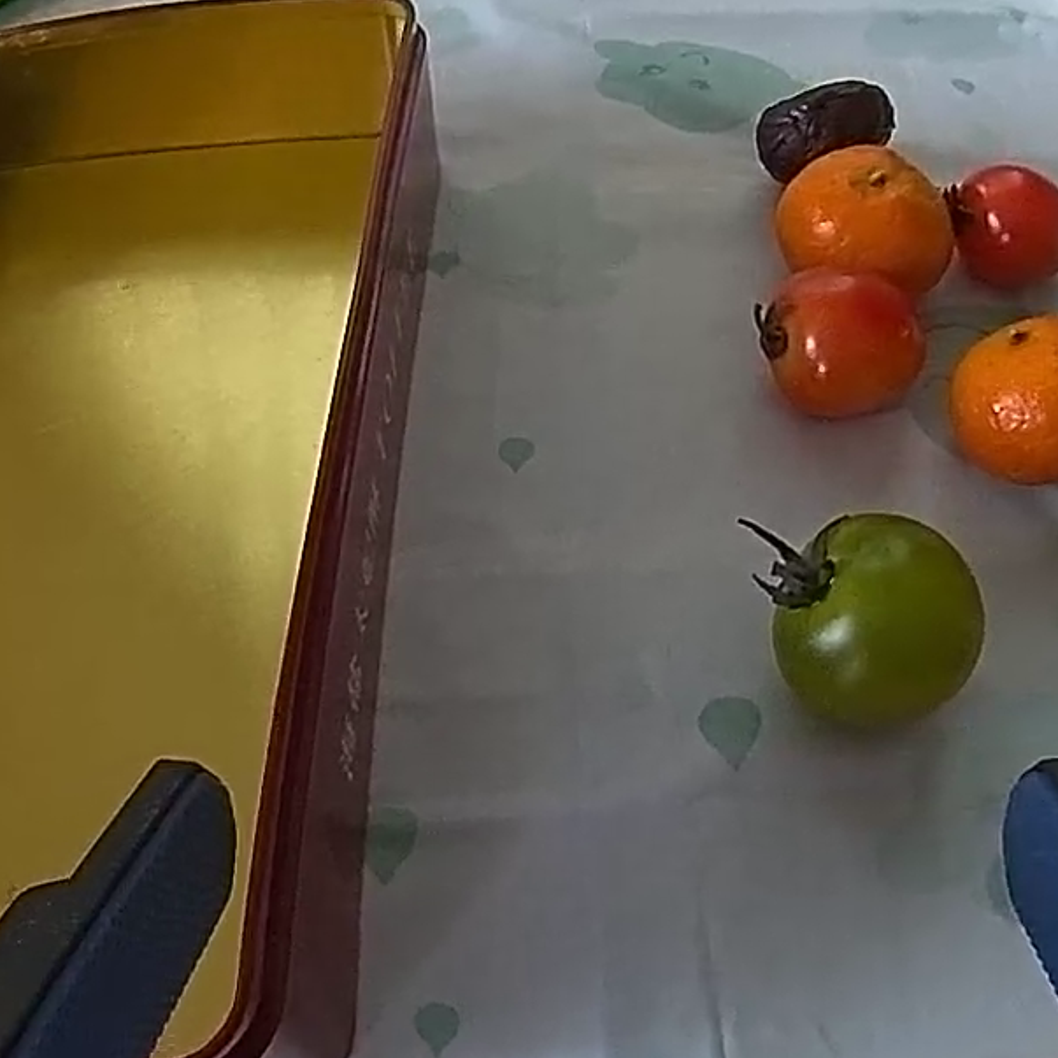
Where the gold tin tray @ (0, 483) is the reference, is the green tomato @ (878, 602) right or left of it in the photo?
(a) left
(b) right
b
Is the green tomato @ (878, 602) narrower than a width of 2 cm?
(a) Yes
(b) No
b
